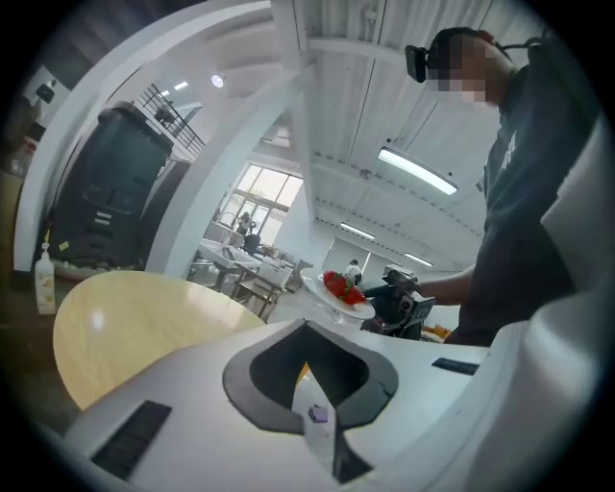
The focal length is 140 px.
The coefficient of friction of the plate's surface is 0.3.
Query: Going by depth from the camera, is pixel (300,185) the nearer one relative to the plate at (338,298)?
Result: No.
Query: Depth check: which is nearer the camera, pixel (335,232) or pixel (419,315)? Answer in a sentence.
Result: It looks like pixel (419,315) is nearer.
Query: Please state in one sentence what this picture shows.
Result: The picture shows a fisheye view of a bright indoor workspace in which a person wearing a head-mounted device stands near a white plate holding red items.
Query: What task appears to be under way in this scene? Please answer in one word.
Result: Serving
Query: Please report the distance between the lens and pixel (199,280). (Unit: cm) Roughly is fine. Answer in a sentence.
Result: The camera is 134 centimeters from pixel (199,280).
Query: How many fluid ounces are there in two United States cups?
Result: There are 16 fluid ounces in two United States cups.
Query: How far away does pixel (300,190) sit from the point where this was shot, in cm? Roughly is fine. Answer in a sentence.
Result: It's 506 centimeters away.
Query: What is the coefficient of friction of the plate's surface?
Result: It is 0.3.
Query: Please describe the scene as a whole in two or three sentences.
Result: A wide-angle camera looks across a white device with a dark opening toward a large room with white beams, ceiling lights and tall windows. On the right, a person in dark clothing with a head-mounted device stands beside a plate of red items and some dark equipment. On the left are a rounded pale yellow surface, a pump bottle and a large dark object.
